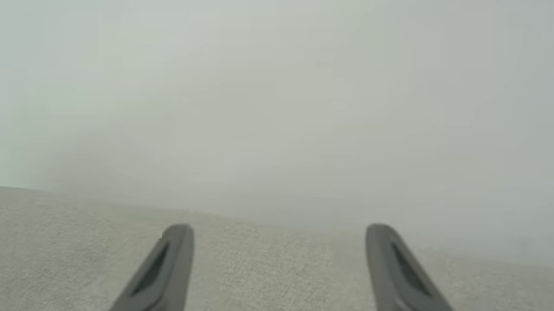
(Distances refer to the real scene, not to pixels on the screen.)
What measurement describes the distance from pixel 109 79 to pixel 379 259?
23.99 inches

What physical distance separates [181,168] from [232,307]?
0.386 meters

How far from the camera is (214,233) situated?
38.3 cm

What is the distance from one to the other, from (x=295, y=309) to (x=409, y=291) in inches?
8.23

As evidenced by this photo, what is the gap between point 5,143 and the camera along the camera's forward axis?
773 mm

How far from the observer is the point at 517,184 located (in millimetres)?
473

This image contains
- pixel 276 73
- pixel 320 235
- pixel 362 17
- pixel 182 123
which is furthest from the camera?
pixel 182 123

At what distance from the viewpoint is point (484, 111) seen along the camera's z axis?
1.513 ft

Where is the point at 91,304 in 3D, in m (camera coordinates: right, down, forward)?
(-0.130, 0.103, 0.289)

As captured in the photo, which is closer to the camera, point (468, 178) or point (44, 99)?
point (468, 178)

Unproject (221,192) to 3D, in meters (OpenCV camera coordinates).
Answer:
(-0.080, 0.054, 0.629)

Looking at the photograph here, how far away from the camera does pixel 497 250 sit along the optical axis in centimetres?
50.6

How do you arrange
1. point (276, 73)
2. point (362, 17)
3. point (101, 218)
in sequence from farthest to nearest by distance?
point (276, 73) > point (362, 17) > point (101, 218)

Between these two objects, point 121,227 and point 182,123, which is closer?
point 121,227

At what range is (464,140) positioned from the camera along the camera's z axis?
479mm

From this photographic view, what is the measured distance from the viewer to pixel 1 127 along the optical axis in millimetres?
760

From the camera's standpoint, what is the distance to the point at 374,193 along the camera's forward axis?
21.25 inches

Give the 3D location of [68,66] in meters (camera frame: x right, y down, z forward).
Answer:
(-0.306, -0.130, 0.649)

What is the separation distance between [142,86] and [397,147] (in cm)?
35.0

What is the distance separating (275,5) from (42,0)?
348mm

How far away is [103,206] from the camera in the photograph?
0.460 m

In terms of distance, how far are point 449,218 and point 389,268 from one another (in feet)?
1.537

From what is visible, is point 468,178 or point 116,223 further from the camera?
point 468,178
